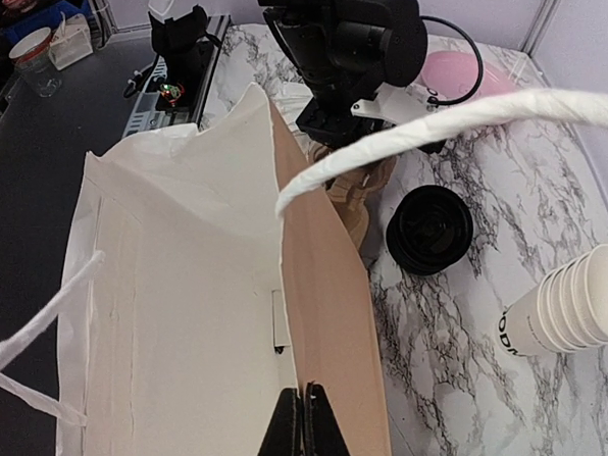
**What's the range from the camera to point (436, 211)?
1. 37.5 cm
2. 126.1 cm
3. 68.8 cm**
1. 37.5 cm

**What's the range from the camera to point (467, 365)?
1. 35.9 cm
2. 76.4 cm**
1. 35.9 cm

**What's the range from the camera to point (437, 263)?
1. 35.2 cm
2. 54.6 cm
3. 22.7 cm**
1. 35.2 cm

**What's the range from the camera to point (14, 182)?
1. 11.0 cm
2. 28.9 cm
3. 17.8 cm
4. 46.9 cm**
4. 46.9 cm

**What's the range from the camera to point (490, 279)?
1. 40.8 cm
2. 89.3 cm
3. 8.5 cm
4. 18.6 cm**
1. 40.8 cm

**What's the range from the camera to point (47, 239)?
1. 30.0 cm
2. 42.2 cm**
2. 42.2 cm

